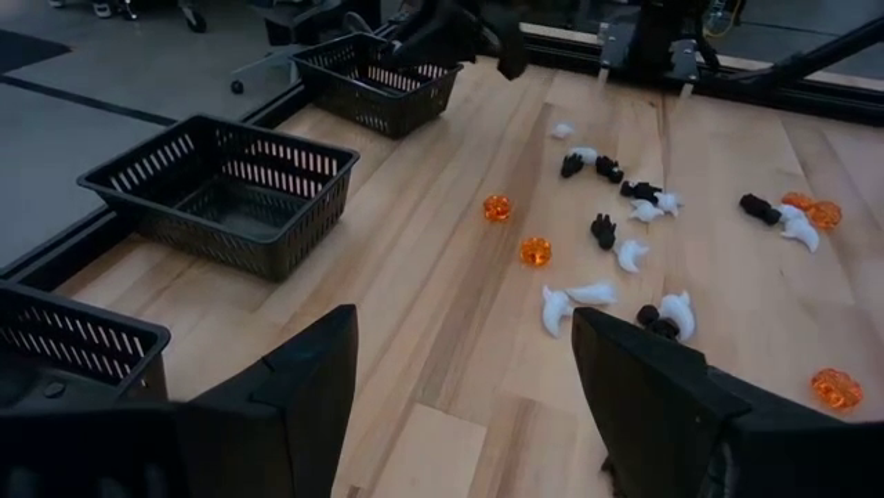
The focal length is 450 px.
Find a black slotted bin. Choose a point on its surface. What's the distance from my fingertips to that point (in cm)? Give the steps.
Where the fingertips would meet: pixel (486, 331), depth ≈ 11.0 cm
Black slotted bin: pixel (228, 188), depth ≈ 38.0 cm
Forward = object depth - fingertip depth = 38.0 - 11.0 = 27.0 cm
Right of the fingertips ≈ -19.5 cm
Down from the fingertips ≈ -7.4 cm
Straight-line distance = √(forward² + right² + down²) = √(27.0² + (-19.5)² + (-7.4)²) = 34.1 cm
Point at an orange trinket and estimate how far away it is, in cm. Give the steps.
Position in the image: (836, 388)
Opposite edges: (824, 402), (849, 376)
Apparent span = √((849 - 824)² + (402 - 376)²) = 36 px
Actual span ≈ 2.2 cm
Distance from the camera = focal length · actual span / apparent span = 450 · 2.2 / 36 = 27.5 cm
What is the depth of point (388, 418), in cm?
24.0
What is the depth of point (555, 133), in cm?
48.2
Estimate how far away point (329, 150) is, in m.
0.338
